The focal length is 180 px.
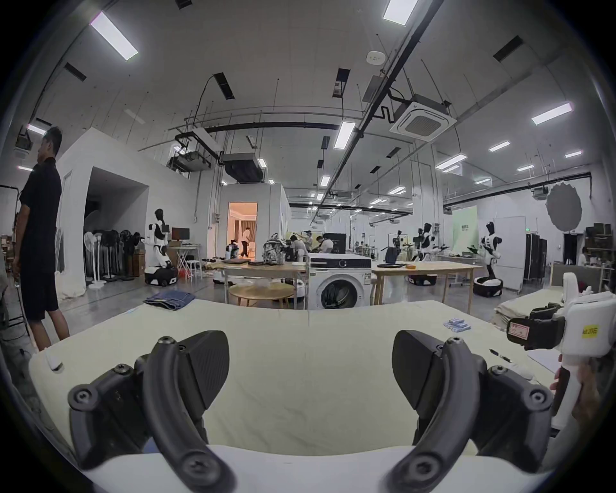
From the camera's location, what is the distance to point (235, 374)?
45.4 centimetres

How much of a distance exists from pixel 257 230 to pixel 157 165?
4056mm

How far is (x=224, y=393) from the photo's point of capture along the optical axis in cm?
36.1

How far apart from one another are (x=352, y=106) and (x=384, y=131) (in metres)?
1.87

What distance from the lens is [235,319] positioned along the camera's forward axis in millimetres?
866

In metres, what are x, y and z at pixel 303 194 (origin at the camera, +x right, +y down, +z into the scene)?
(-0.242, -2.735, 9.232)

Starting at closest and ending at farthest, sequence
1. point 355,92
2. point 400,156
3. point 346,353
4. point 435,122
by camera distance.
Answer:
point 346,353 < point 435,122 < point 355,92 < point 400,156

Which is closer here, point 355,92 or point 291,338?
point 291,338

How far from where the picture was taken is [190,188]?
5380 millimetres

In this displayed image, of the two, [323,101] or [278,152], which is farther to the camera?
[278,152]

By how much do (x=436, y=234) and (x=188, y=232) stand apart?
8671 millimetres

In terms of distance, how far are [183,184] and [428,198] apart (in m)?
8.83

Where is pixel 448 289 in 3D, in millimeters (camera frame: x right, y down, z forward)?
(3301, 1013, 3421)

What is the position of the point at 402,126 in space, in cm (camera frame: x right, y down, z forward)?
(184.4, -235.4, 277.3)

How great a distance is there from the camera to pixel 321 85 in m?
3.75

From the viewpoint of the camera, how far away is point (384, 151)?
23.584 feet

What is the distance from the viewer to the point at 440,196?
5843 mm

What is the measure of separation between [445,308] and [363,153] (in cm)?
836.5

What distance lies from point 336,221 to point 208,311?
8346mm

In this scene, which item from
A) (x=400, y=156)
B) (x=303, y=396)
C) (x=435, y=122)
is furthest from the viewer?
(x=400, y=156)

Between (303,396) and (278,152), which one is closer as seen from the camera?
(303,396)

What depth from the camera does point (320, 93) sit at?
13.335 feet

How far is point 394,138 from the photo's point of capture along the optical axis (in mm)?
5959
